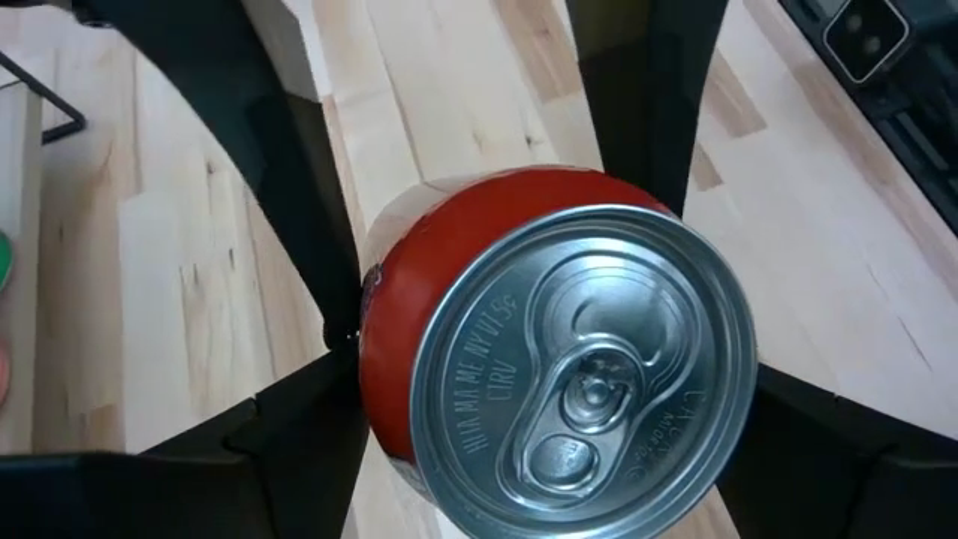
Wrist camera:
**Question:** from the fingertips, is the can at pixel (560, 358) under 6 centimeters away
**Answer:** Yes.

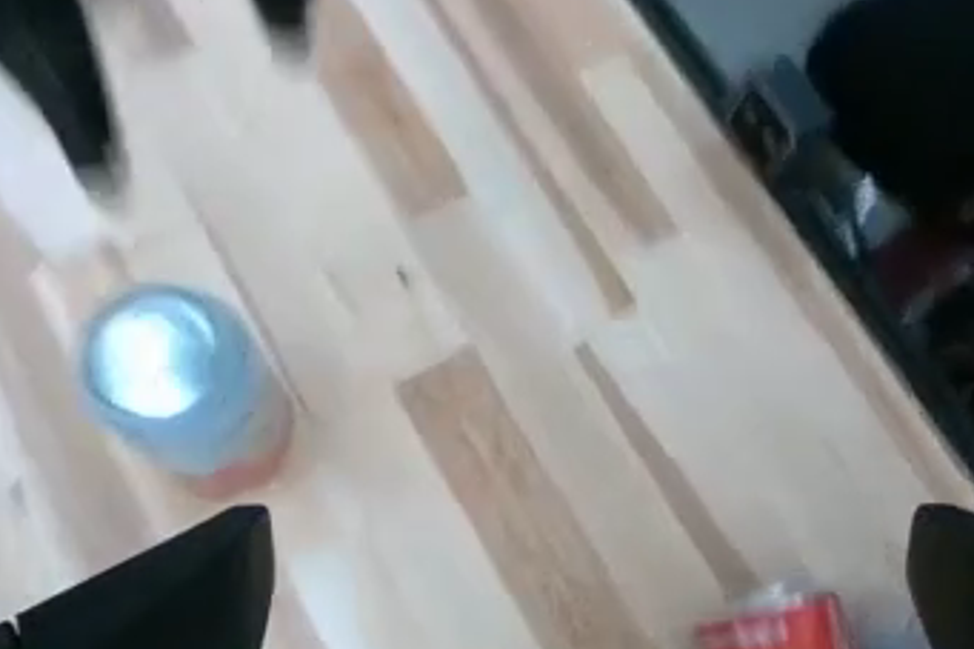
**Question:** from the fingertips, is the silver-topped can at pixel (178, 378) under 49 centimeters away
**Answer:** Yes.

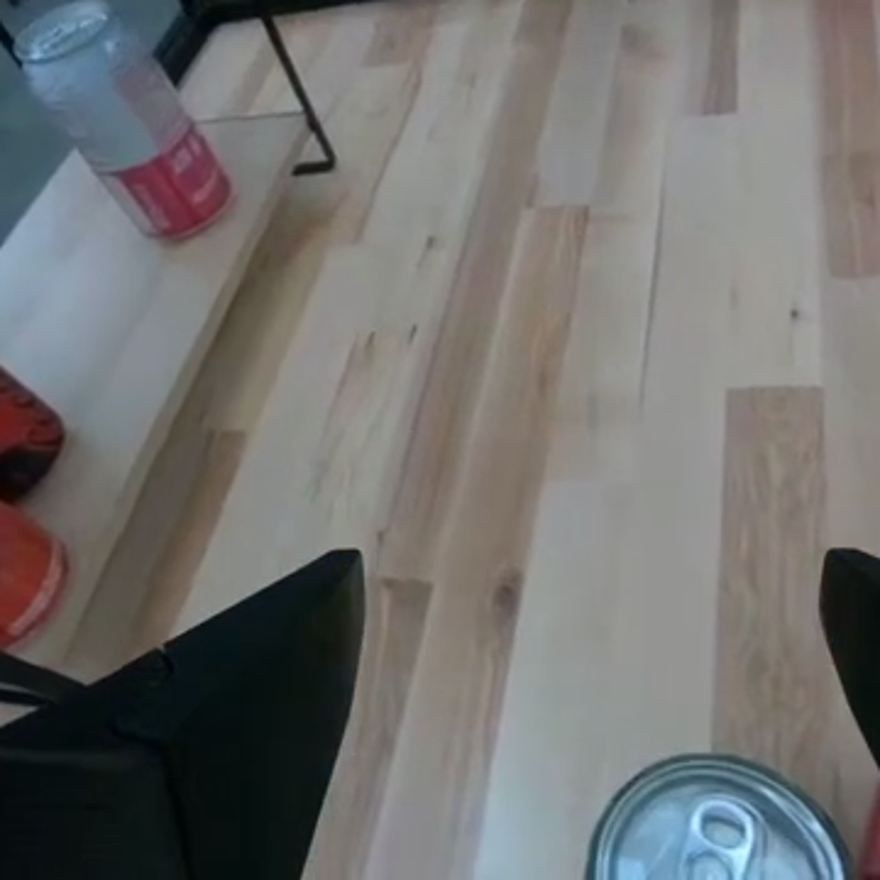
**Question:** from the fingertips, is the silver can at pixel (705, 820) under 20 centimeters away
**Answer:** Yes.

